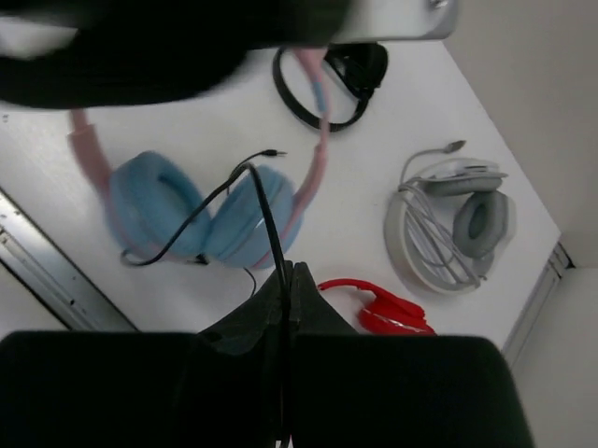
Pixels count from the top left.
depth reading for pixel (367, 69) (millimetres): 513
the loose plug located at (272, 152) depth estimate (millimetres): 478
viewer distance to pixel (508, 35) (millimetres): 600
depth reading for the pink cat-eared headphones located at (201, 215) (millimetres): 295
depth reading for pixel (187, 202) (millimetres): 297
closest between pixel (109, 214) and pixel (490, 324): pixel (109, 214)
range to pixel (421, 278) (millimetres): 515
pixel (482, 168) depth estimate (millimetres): 531
